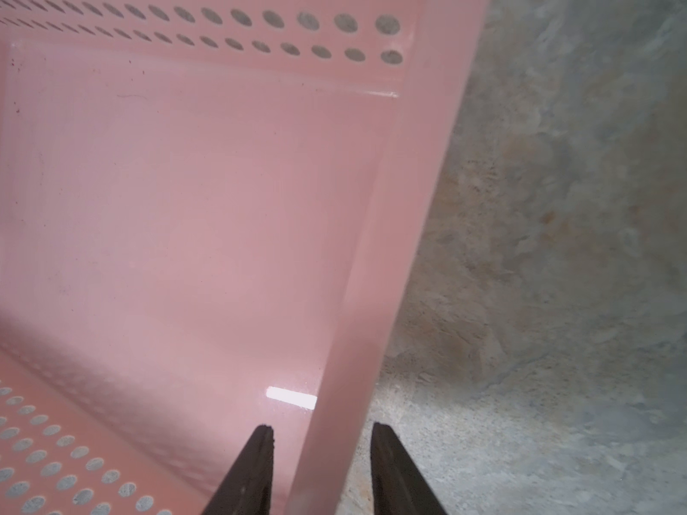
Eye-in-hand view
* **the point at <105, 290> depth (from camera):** 7.1 in.
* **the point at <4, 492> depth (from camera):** 5.2 in.
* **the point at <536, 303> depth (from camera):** 4.9 in.
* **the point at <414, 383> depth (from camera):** 5.4 in.
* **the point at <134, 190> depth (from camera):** 6.6 in.
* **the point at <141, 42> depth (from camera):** 5.7 in.
